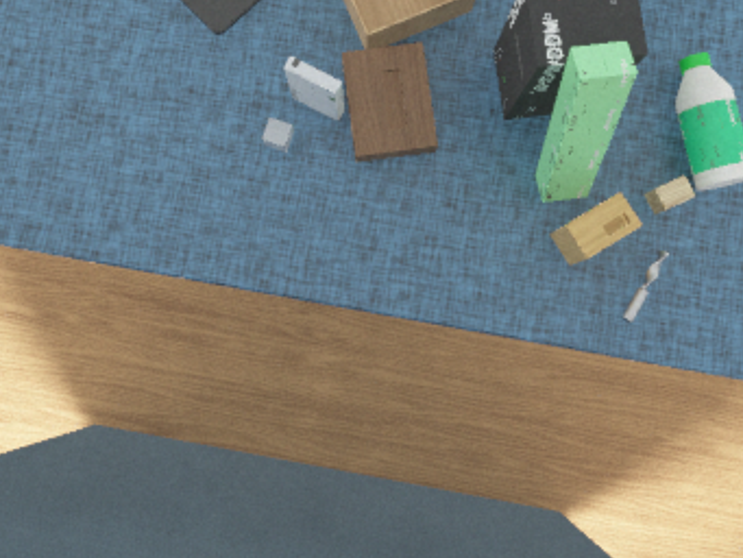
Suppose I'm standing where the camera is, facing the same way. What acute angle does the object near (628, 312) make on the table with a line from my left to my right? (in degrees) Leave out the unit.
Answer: 59
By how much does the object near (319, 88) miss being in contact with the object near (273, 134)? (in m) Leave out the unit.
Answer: 0.032
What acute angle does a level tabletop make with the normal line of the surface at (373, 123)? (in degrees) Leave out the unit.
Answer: 90
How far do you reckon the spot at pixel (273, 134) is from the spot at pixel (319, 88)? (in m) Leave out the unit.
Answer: 0.088
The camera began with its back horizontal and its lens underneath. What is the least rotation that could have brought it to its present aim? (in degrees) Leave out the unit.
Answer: 4
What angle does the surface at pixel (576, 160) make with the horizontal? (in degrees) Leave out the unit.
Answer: 70
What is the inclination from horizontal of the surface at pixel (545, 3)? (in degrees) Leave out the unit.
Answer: 0
